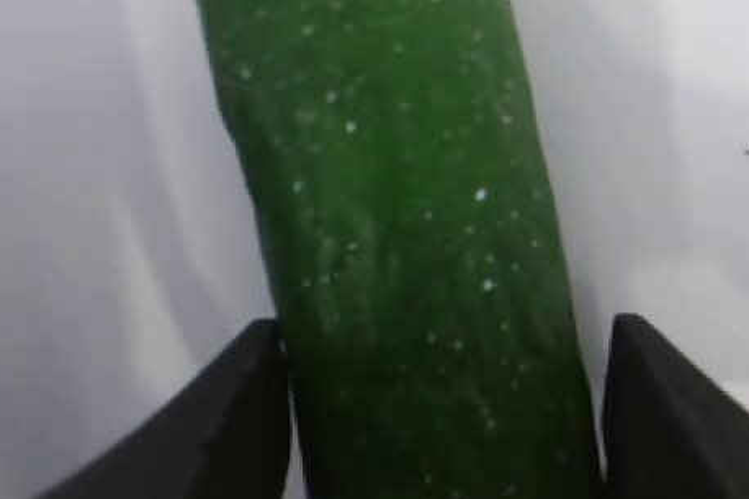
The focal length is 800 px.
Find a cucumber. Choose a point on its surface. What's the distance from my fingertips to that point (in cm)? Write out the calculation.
Where the fingertips would meet: at (440, 372), depth ≈ 12.1 cm
Cucumber: at (414, 267), depth ≈ 9.6 cm
Ahead = object depth − fingertip depth = 9.6 − 12.1 = -2.5 cm
Right of the fingertips ≈ -0.3 cm
Down from the fingertips ≈ -1.8 cm
Distance = √(ahead² + right² + down²) = √((-2.5)² + (-0.3)² + (-1.8)²) = 3.1 cm
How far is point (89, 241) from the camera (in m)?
0.17
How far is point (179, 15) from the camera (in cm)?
15.8
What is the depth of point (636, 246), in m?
0.13
